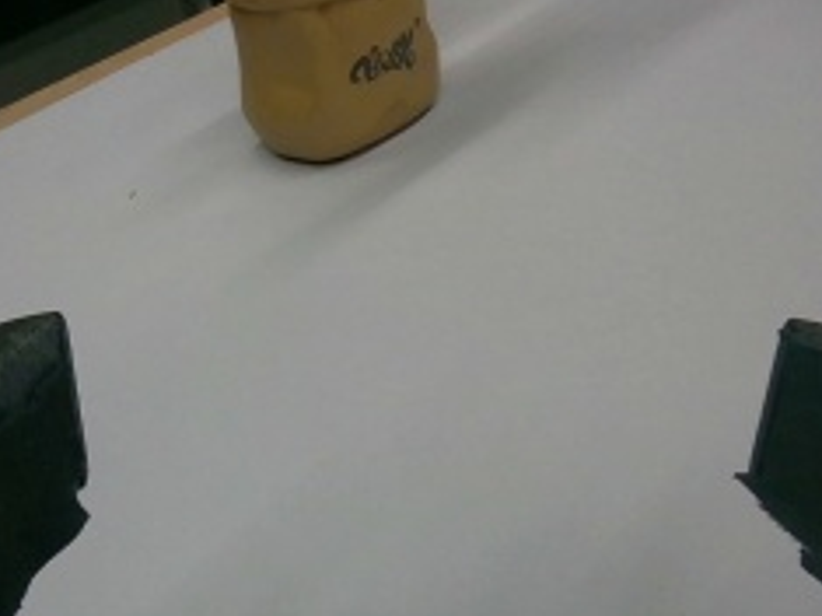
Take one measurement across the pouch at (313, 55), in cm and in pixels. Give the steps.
True span ≈ 7.9 cm
Opposite edges: (239, 69), (432, 35)
Apparent span = sqrt((432 - 239)^2 + (69 - 35)^2) = 196 px
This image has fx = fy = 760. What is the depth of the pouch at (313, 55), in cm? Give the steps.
Distance = focal length * true span / apparent span = 760 * 7.9 / 196 = 30.6 cm
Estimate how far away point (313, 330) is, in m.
0.234
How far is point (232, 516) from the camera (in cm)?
18.6
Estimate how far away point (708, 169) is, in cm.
25.7
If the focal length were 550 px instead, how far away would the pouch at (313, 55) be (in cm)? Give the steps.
Distance = focal length * true span / apparent span = 550 * 7.9 / 196 = 22.2 cm
